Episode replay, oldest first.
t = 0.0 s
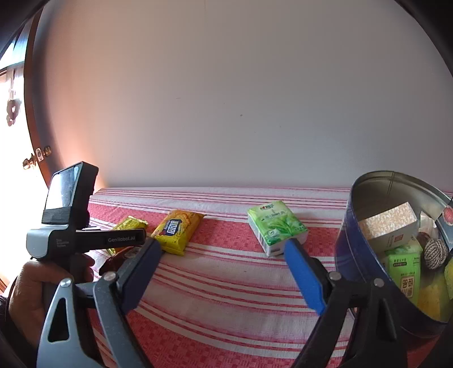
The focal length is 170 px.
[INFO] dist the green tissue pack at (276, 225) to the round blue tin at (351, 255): 10 cm
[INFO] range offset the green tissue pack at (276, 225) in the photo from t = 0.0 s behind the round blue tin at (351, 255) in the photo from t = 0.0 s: 8 cm
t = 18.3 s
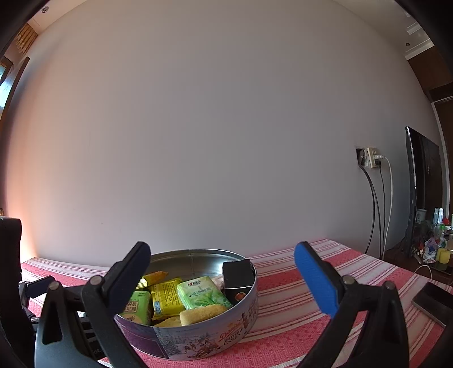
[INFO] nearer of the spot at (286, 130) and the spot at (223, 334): The spot at (223, 334)
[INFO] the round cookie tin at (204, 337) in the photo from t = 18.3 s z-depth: 14 cm
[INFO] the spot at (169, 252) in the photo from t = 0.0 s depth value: 22 cm
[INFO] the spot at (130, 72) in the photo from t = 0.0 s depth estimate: 28 cm
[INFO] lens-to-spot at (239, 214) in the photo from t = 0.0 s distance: 27 cm
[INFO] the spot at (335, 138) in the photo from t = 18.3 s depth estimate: 49 cm
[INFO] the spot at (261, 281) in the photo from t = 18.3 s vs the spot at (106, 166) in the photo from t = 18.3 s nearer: The spot at (261, 281) in the photo from t = 18.3 s
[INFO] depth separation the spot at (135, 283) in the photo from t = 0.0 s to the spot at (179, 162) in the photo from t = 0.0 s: 31 cm
